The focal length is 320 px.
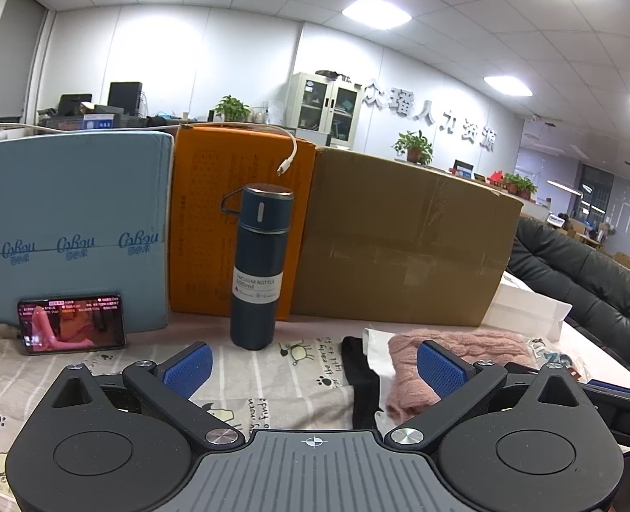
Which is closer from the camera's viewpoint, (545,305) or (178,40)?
(545,305)

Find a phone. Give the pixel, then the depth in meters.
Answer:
(71, 329), 0.325 meters

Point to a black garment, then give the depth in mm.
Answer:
(363,382), 375 mm

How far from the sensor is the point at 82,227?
315 mm

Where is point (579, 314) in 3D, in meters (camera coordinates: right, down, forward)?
(1.390, 0.294, 1.206)

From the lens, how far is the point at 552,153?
16.274 ft

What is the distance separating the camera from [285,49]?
336.6 centimetres

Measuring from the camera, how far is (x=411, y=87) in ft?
13.04

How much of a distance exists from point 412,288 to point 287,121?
3.38 meters

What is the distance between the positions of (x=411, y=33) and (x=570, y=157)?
15.325ft

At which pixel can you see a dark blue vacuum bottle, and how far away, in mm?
[259, 272], 397 mm

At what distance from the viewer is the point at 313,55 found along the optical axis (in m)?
3.44

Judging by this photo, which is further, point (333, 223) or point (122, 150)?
point (333, 223)

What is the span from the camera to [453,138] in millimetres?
4496

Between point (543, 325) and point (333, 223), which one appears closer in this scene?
point (333, 223)

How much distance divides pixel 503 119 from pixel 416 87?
2055 mm

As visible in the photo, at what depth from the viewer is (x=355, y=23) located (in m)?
3.08

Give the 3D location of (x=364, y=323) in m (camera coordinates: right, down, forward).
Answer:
(0.089, 0.120, 0.552)

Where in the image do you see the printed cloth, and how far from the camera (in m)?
(272, 369), 0.401 m

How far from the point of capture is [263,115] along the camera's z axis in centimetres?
343.4

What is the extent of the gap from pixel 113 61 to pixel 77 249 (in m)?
4.05
